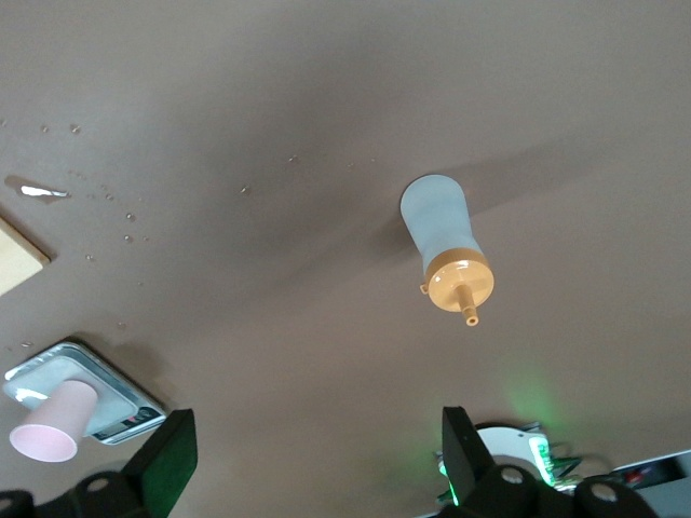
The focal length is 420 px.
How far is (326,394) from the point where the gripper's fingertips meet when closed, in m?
0.516

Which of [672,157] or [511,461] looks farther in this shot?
[511,461]

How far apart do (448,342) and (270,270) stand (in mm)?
269

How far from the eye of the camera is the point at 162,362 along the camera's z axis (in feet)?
2.041

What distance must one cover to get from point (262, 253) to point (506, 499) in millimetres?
443

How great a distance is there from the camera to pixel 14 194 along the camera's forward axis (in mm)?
471

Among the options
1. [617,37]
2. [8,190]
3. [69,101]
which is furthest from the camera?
[8,190]

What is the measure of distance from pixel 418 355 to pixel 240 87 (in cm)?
42.0

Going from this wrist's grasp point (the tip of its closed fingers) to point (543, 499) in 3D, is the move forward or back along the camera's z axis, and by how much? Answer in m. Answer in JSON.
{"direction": "back", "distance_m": 0.065}

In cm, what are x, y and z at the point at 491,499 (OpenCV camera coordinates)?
(3.3, 5.5, 9.5)

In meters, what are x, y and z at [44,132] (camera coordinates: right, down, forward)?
(-0.316, -0.134, 0.431)

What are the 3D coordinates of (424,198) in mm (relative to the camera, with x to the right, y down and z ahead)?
(78, -64, 428)

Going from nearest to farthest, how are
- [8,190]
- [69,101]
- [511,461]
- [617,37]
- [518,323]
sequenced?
[617,37] → [69,101] → [8,190] → [518,323] → [511,461]

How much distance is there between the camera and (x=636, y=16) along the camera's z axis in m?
0.366

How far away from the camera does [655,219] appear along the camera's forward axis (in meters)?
0.477

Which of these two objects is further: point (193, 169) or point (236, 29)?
point (193, 169)

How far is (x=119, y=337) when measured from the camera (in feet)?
1.950

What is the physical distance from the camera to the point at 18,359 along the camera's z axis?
0.621 metres

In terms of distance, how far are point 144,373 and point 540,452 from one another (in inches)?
25.80

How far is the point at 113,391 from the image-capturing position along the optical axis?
60.4 cm

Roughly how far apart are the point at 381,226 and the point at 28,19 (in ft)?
1.275

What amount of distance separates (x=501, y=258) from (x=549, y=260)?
59 millimetres

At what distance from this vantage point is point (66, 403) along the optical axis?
0.553m

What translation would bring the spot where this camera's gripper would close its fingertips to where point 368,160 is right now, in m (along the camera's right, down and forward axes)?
(0.033, -0.166, 0.280)

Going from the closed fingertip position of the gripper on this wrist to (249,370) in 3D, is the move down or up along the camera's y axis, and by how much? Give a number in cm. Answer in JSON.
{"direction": "down", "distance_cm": 10.6}

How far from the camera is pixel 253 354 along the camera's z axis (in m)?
0.609
